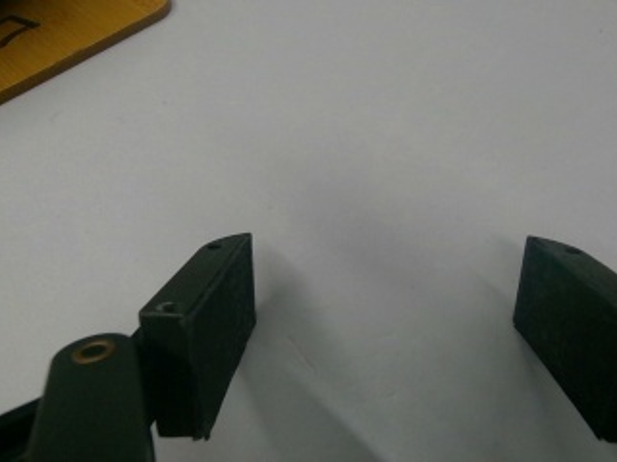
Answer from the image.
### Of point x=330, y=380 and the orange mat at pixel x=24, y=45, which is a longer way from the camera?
The orange mat at pixel x=24, y=45

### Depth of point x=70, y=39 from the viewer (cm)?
Approximately 16.3 centimeters

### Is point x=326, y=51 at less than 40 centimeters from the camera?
Yes

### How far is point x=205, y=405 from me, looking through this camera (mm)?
Approximately 66 millimeters

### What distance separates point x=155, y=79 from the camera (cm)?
Approximately 15.5 centimeters

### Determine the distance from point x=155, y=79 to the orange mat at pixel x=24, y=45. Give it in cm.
Approximately 5.2 centimeters

